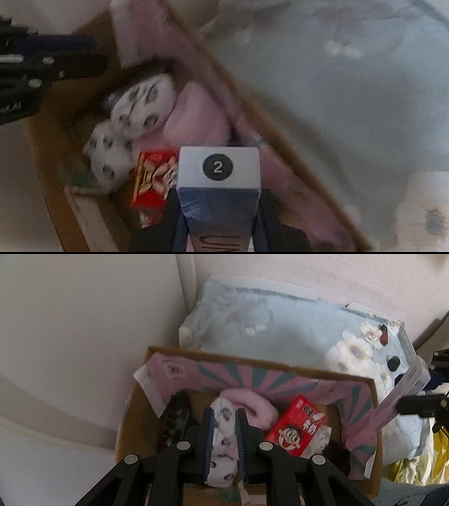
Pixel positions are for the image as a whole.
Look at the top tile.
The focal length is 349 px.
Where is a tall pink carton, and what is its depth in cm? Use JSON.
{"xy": [220, 207], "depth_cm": 10.0}
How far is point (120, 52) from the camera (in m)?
0.34
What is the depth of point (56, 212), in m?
0.22
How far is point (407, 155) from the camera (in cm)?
27.6
